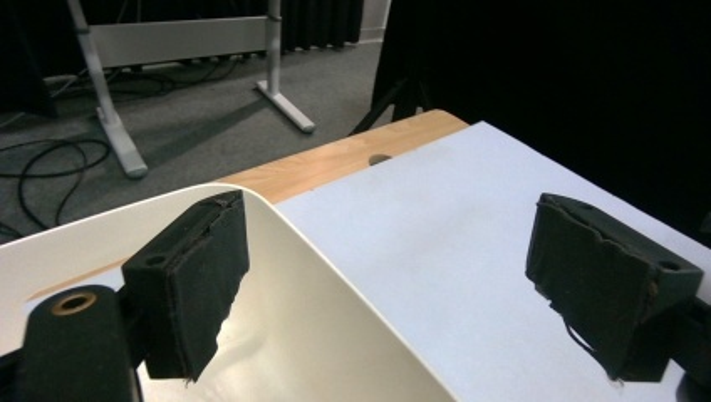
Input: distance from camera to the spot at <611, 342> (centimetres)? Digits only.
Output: 7.3
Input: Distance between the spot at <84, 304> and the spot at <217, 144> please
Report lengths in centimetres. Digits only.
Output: 160.2
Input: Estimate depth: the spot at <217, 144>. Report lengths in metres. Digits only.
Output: 1.548
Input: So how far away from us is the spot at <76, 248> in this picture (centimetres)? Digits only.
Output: 19.9
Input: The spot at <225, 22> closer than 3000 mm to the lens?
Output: yes
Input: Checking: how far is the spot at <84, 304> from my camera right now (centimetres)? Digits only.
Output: 6.3
